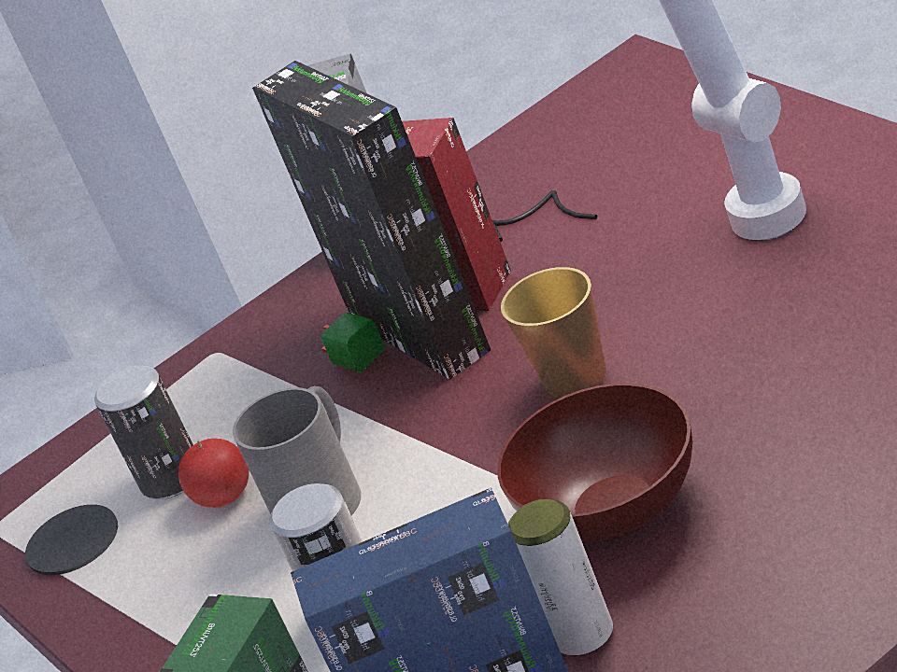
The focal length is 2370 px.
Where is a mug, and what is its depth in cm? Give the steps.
Location: (294, 444)
Edge pixels: (250, 471), (340, 445)
Size in pixels = √((340 - 250)² + (471 - 445)²) = 94 px
Physical size ≈ 8.5 cm
Distance = focal length × physical size / size in pixels = 2370 × 8.5 / 94 = 214.3 cm
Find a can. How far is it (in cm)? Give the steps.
Location: (145, 428)
Edge pixels: (117, 371), (179, 493)
Size in pixels = √((179 - 117)² + (493 - 371)²) = 137 px
Physical size ≈ 13.4 cm
Distance = focal length × physical size / size in pixels = 2370 × 13.4 / 137 = 231.8 cm
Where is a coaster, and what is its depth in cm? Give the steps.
Location: (71, 539)
Edge pixels: (27, 561), (115, 517)
Size in pixels = √((115 - 27)² + (561 - 517)²) = 98 px
Physical size ≈ 9.4 cm
Distance = focal length × physical size / size in pixels = 2370 × 9.4 / 98 = 227.3 cm
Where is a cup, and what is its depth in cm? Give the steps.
Location: (558, 329)
Edge pixels: (538, 271), (576, 390)
Size in pixels = √((576 - 538)² + (390 - 271)²) = 125 px
Physical size ≈ 11.8 cm
Distance = focal length × physical size / size in pixels = 2370 × 11.8 / 125 = 223.7 cm
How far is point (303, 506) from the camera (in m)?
2.016
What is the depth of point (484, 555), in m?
1.758
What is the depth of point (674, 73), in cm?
264.2
